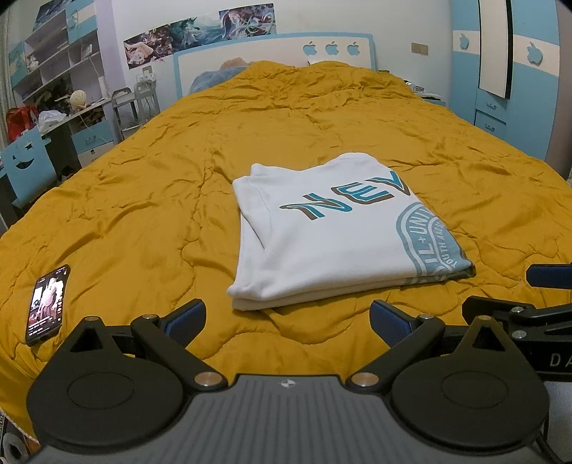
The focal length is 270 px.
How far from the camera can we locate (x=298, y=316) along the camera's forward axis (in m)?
0.22

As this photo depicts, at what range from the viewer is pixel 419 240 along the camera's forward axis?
0.837ft

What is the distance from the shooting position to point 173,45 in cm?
158.4

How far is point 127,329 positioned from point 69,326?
22.7 cm

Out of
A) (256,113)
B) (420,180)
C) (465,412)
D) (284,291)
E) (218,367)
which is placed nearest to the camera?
(465,412)

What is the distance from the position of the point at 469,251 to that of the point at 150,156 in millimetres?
802

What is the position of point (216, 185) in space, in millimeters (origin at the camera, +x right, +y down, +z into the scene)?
(-142, -103, 502)

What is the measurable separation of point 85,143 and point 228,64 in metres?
1.32

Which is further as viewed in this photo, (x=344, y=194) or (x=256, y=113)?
(x=256, y=113)

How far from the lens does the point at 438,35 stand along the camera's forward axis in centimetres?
150.8

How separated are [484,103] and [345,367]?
2.23m

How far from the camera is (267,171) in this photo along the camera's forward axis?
45.4 centimetres

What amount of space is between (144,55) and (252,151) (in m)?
1.98

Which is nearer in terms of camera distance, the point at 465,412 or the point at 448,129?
the point at 465,412

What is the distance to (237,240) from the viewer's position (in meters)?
0.33

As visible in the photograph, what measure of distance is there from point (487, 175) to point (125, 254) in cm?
67.7

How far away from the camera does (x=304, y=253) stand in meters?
0.25

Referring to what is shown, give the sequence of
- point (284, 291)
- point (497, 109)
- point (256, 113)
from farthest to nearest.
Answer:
point (497, 109)
point (256, 113)
point (284, 291)

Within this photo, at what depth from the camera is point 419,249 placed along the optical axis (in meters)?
0.25

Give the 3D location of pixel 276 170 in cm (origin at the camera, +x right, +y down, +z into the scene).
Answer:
(-2.2, -12.0, 46.1)

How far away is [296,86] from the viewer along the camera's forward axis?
1.37 metres

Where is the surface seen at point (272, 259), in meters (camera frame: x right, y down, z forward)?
(-0.015, 0.020, 0.252)

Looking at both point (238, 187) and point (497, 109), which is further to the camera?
point (497, 109)
